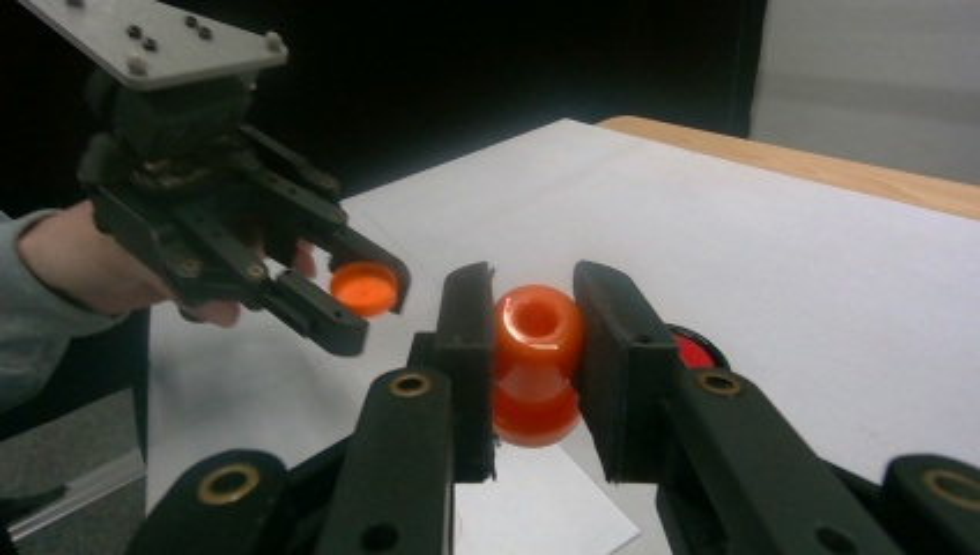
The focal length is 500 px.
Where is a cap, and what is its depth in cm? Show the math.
Position in the image: (361, 285)
Opposite edges: (329, 290), (398, 290)
Span in pixels = 398 - 329 = 69 px
Physical span ≈ 2.7 cm
Distance from the camera = focal length × physical span / span in pixels = 500 × 2.7 / 69 = 19.6 cm
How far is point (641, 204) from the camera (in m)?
0.421
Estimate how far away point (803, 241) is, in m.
0.341
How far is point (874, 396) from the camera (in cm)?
22.9
